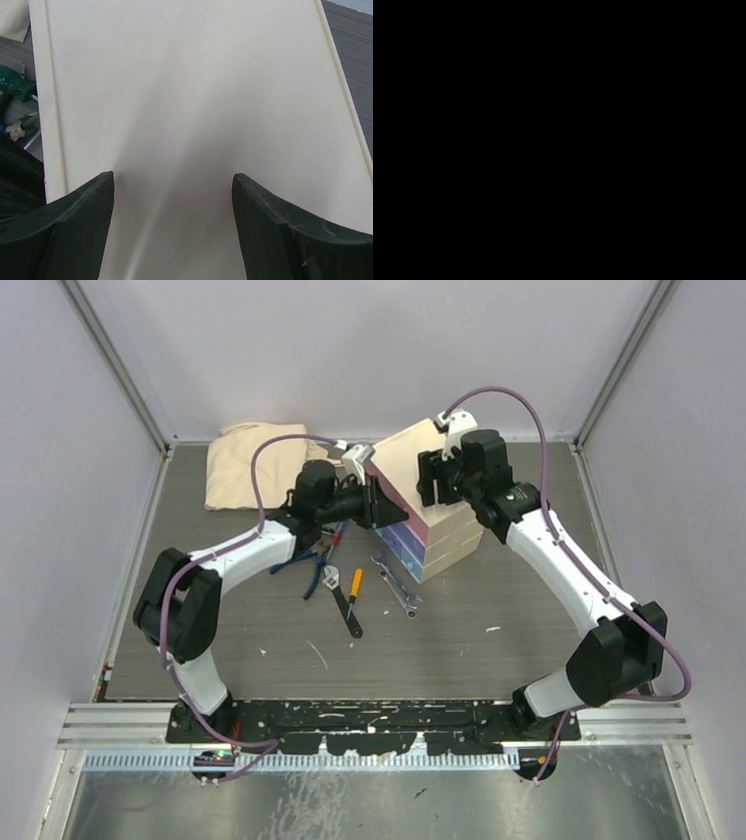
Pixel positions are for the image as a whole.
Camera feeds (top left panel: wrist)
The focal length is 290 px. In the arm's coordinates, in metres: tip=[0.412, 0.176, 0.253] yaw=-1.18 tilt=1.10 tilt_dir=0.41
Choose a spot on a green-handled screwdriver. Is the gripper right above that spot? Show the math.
Green-handled screwdriver: pixel (7, 81)
Spot straight below the gripper: (172, 180)
Error right in the image ≈ -0.233 m
Error up in the image ≈ 0.154 m
Image right, in the arm's axes = (cos(yaw), sin(yaw)) = (cos(-1.18), sin(-1.18)) = (0.381, -0.925)
Image up, in the arm's axes = (-sin(yaw), cos(yaw)) = (0.925, 0.381)
Move = error right × image right + error up × image up = -0.233 × (0.381, -0.925) + 0.154 × (0.925, 0.381) = (0.054, 0.274) m
New position = tip + move = (0.412, 0.176) + (0.054, 0.274) = (0.466, 0.450) m
Distance to move = √(0.054² + 0.274²) = 0.279 m
Lined up (within 0.02 m)? 0.279 ≥ 0.02, so no
